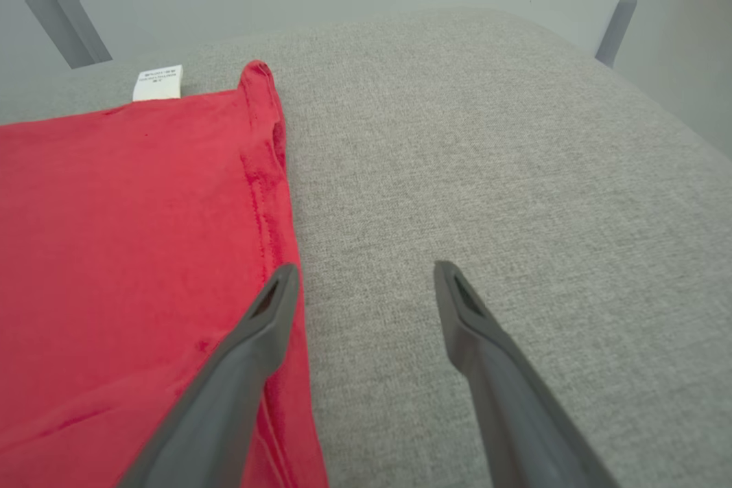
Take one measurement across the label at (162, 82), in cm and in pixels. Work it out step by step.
Actual span ~ 2.8 cm
Edges: (135, 84), (181, 81)
Apparent span = sqrt((181 - 135)**2 + (84 - 81)**2) = 46 px
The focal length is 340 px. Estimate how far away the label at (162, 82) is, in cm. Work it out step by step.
Depth = focal length * actual span / apparent span = 340 * 2.8 / 46 = 20.7 cm
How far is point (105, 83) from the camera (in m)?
0.236
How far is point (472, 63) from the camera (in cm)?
22.6
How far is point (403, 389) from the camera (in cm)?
10.5
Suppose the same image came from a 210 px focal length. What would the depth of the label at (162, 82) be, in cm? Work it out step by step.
Depth = focal length * actual span / apparent span = 210 * 2.8 / 46 = 12.8 cm
